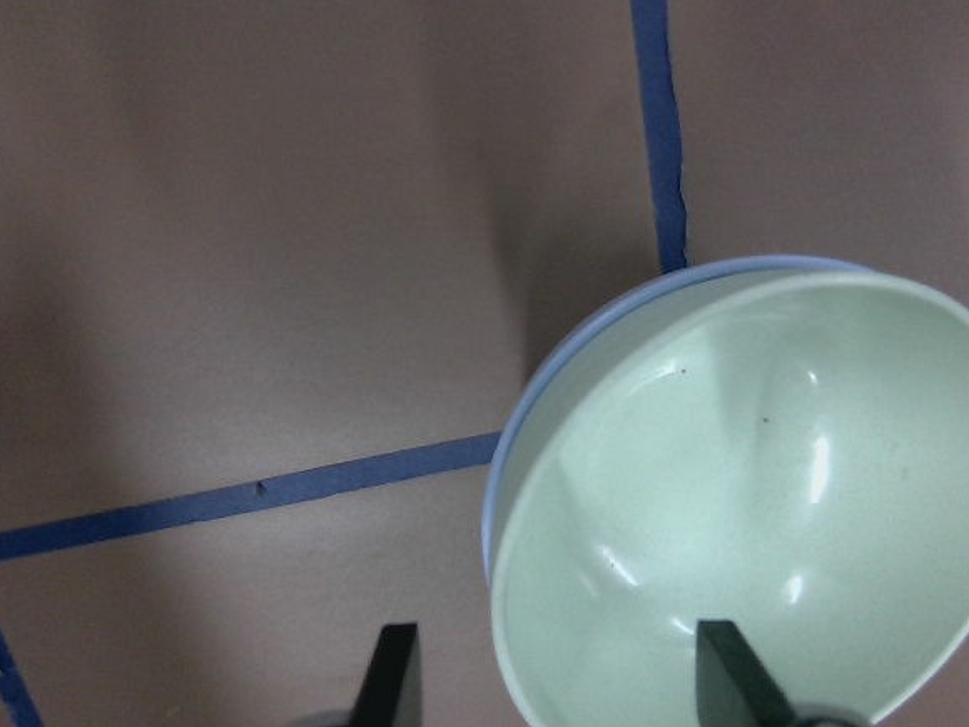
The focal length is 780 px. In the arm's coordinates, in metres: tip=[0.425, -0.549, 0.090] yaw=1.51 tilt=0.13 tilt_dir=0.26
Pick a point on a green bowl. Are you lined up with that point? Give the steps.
Green bowl: pixel (784, 453)
Going straight down, the gripper lands at: (531, 532)
Offset right in the picture ≈ 0.079 m
Offset up in the picture ≈ 0.015 m
Picture right, in the arm's axes = (cos(yaw), sin(yaw)) = (cos(1.51), sin(1.51)) = (0.061, 0.998)
Picture up, in the arm's axes = (-sin(yaw), cos(yaw)) = (-0.998, 0.061)
Move = offset right × picture right + offset up × picture up = 0.079 × (0.061, 0.998) + 0.015 × (-0.998, 0.061) = (-0.010, 0.080) m
New position = tip + move = (0.425, -0.549) + (-0.010, 0.080) = (0.415, -0.469) m
Length of the move = √((-0.010)² + 0.080²) = 0.081 m
Lined up (within 0.02 m)? 0.081 ≥ 0.02, so no
